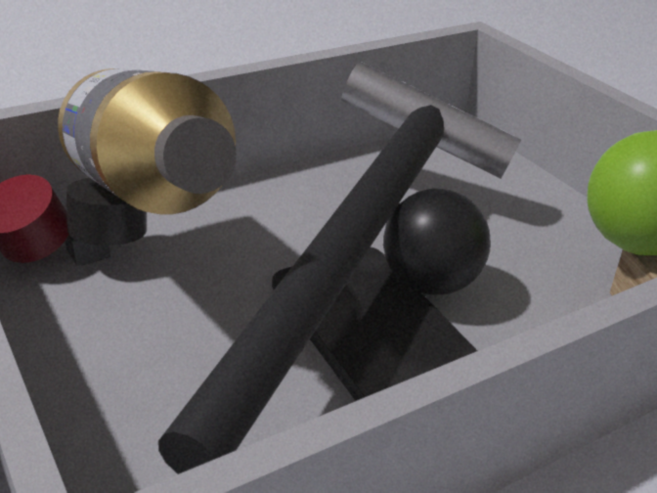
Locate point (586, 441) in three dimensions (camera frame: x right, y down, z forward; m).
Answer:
(0.116, 0.088, 0.364)

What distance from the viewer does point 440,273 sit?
406 mm

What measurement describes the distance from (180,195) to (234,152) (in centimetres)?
3.6

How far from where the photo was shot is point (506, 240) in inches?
19.47

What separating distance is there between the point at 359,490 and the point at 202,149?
0.143m

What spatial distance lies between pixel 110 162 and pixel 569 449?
0.775ft

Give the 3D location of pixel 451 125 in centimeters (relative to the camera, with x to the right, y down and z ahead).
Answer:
(7.4, -7.2, 48.3)

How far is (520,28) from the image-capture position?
2.671 feet

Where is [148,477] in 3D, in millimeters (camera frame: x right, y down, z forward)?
(-75, 97, 339)

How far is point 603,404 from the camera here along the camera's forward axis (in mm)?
353

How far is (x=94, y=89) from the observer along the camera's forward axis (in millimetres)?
382

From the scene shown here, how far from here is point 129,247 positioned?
473 millimetres

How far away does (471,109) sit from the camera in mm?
621

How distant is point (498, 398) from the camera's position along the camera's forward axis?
303mm

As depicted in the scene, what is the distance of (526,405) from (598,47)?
0.559 metres

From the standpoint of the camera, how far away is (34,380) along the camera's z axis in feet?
1.256

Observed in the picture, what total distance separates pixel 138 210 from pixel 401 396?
0.212 meters
